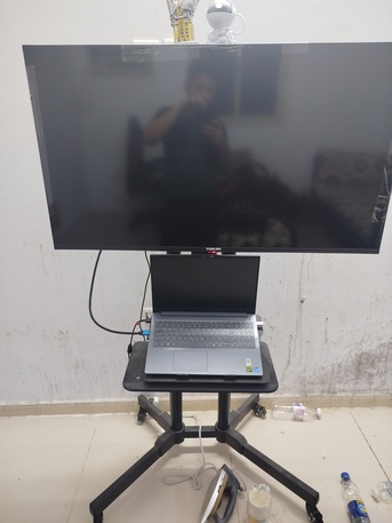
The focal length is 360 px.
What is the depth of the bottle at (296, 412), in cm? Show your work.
Endpoints: (272, 410), (321, 413)
Real span ≈ 22.8 cm
Apparent span = √((321 − 272)² + (413 − 410)²) = 49 px
Depth = focal length × real span ÷ apparent span = 360 × 22.8 ÷ 49 = 167.5 cm
